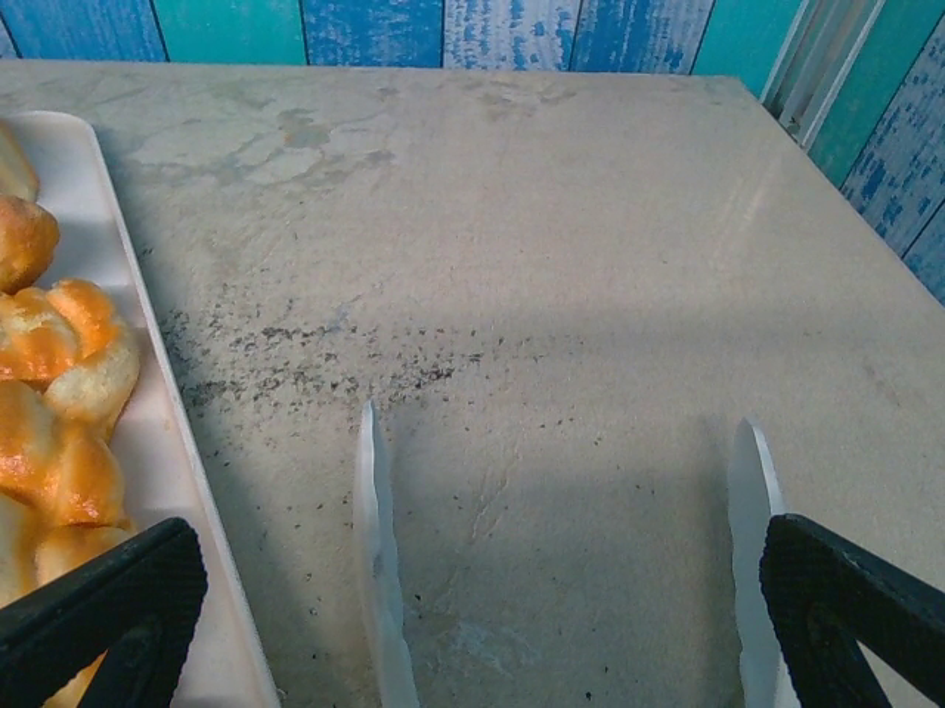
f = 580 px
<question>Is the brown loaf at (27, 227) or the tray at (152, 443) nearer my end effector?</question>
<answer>the tray</answer>
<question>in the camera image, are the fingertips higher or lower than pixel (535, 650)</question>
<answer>higher</answer>
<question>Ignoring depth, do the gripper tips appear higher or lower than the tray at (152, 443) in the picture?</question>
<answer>lower</answer>
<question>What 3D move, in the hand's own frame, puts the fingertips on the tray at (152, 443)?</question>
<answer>left 10.8 cm, down 4.1 cm, forward 8.2 cm</answer>
